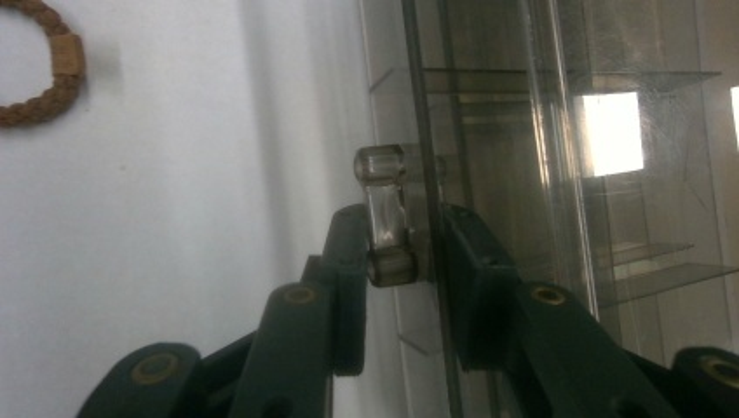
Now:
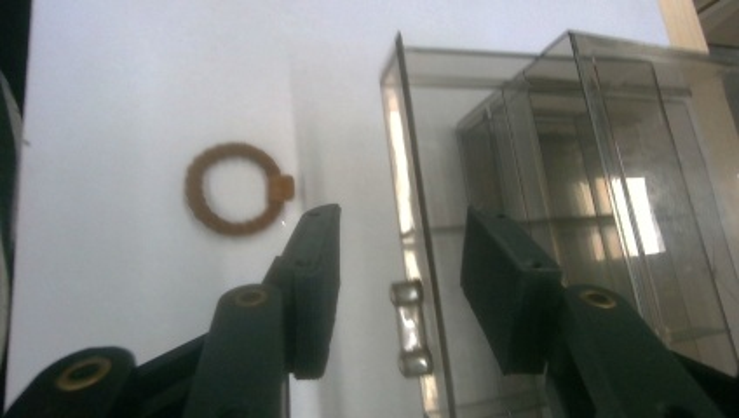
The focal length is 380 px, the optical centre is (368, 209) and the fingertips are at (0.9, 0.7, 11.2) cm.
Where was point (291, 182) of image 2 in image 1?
[80, 44]
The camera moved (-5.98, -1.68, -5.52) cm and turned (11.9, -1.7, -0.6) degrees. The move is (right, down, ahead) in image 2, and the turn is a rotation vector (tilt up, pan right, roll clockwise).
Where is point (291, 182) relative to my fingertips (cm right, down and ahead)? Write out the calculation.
Same point in image 1: (80, 44)
Lens distortion: small
Corrected for the turn = (80, 44) rotated by (-11.9, 1.7, 0.6) degrees = (116, 131)
Shift in x = 116 - 291 = -175 px
Pixels from centre = 116 - 368 = -252 px
Depth = (focal length × move right - pixels from centre × move ahead) / shift = (380 × (-5.98) - (-252) × (-5.52)) / (-175) = (-2272.4 - 1391.04) / (-175) = -3663.44 / (-175) = 20.9 cm
Right of the camera = (x - centre x) × depth / focal length = (291 - 368) × 20.9 / 380 = -4.2 cm
Down from the camera = (y - centre y) × depth / focal length = (182 - 209) × 20.9 / 380 = -1.5 cm
From the fingertips = (right, down, depth) - fingertips = (-4.2, -1.5, 20.9) - (0.9, 0.7, 11.2) = (-5.1, -2.2, 9.7) cm
Between the fingers? no
